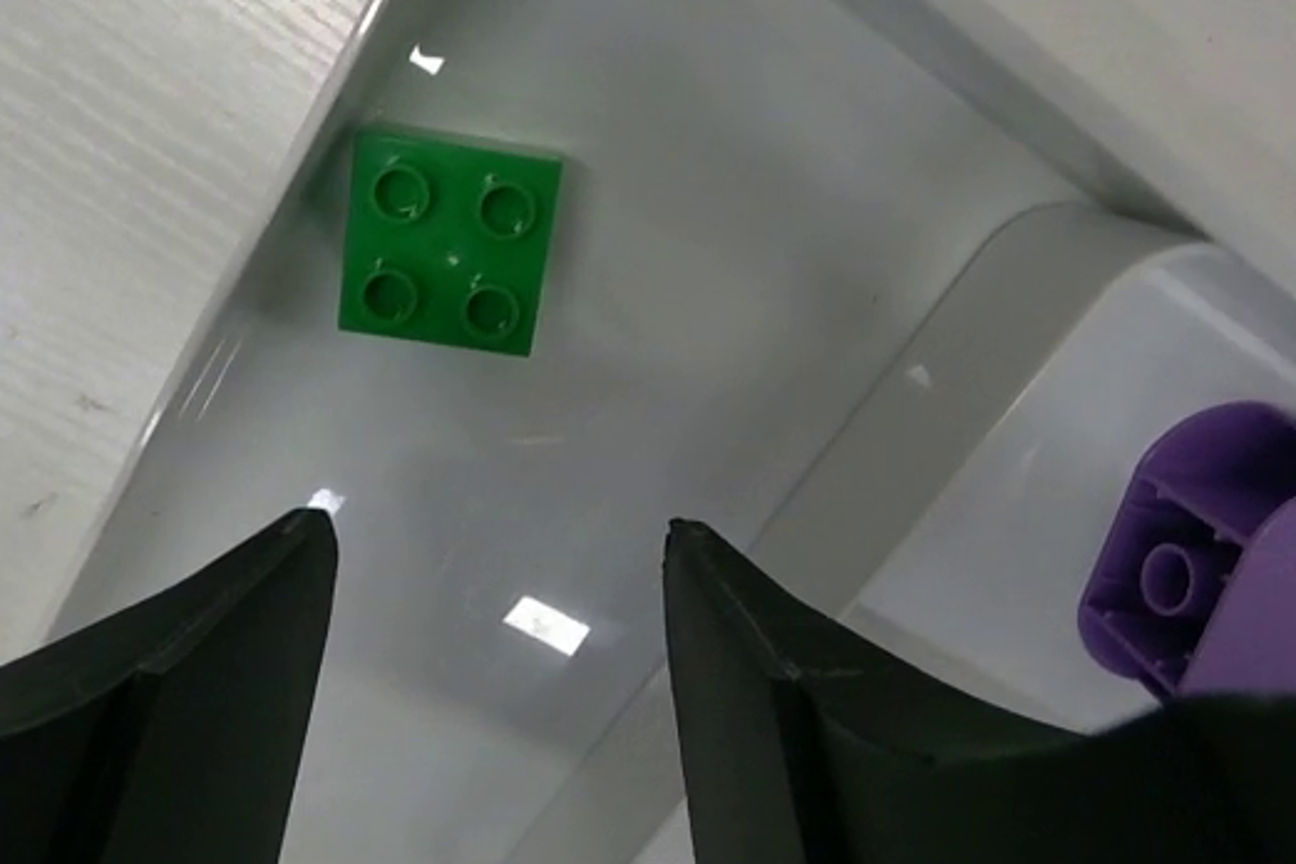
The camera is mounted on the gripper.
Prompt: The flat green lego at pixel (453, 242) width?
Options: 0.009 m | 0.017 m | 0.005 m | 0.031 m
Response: 0.031 m

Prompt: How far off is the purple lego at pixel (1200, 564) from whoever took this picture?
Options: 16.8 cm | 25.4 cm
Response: 16.8 cm

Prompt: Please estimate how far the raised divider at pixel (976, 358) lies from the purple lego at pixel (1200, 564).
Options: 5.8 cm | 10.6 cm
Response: 5.8 cm

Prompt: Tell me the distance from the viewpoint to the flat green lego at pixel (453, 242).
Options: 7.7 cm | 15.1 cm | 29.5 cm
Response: 15.1 cm

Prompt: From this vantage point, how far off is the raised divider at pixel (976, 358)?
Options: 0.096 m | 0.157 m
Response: 0.157 m

